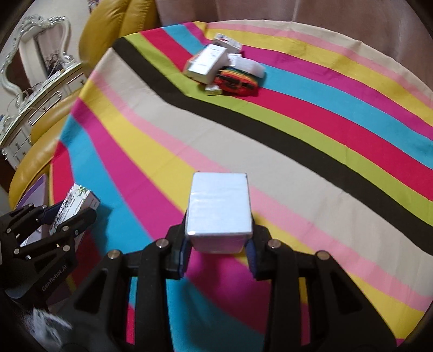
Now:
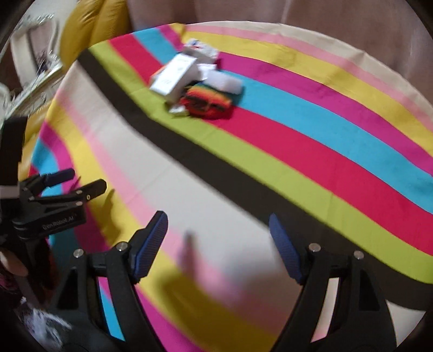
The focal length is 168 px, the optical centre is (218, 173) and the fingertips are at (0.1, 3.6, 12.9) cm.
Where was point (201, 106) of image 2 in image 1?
[234, 84]
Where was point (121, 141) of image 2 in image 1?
[163, 113]
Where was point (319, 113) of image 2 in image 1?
[328, 90]
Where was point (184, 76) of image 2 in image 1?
[218, 61]
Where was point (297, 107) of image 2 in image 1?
[310, 87]
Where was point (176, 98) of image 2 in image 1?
[210, 79]
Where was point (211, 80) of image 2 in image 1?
[240, 65]
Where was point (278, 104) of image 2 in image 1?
[295, 85]
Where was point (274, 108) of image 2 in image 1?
[292, 88]
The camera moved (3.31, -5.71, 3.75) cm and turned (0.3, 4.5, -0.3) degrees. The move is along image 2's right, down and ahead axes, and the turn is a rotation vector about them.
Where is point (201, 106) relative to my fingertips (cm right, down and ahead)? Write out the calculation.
Same point in image 1: (234, 84)
Lens distortion: too large to triangulate
Depth by eye ≈ 23.9 cm
Right of the camera ≈ -2.5 cm
Down from the camera ≈ -10.1 cm
Offset = (right, down, depth) − fingertips = (-2.5, -10.1, 23.9) − (0.1, 3.6, 12.9) = (-2.6, -13.7, 11.0) cm
Would the fingertips close on that exact spot? no
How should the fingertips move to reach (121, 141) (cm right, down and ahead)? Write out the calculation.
Same point in image 1: (163, 113)
Lens distortion: too large to triangulate
Depth by eye ≈ 23.2 cm
Right of the camera ≈ -15.4 cm
Down from the camera ≈ -5.0 cm
Offset = (right, down, depth) − fingertips = (-15.4, -5.0, 23.2) − (0.1, 3.6, 12.9) = (-15.5, -8.6, 10.3) cm
Would the fingertips close on that exact spot? no
